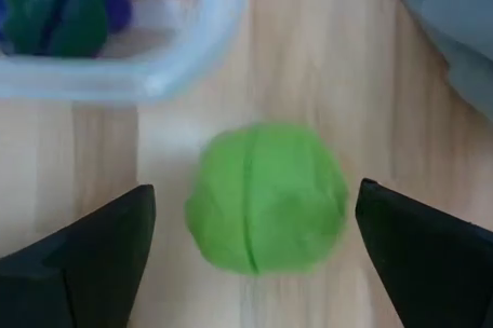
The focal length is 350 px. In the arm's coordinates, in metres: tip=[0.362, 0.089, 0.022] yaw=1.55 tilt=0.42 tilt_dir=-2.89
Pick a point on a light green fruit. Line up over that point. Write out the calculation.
Light green fruit: at (268, 196)
Going straight down, the gripper lands at: (253, 198)
Offset right in the image ~ 0.004 m
Offset up in the image ~ 0.002 m
Image right, in the arm's axes = (cos(yaw), sin(yaw)) = (cos(1.55), sin(1.55)) = (0.021, 1.000)
Image up, in the arm's axes = (-sin(yaw), cos(yaw)) = (-1.000, 0.021)
Move = offset right * image right + offset up * image up = 0.004 * (0.021, 1.000) + 0.002 * (-1.000, 0.021) = (-0.002, 0.004) m
Goal = tip + move = (0.362, 0.089) + (-0.002, 0.004) = (0.360, 0.093) m
Distance to move = sqrt((-0.002)**2 + 0.004**2) = 0.004 m
Lined up before moving (within 0.02 m)? 0.004 < 0.02, so yes
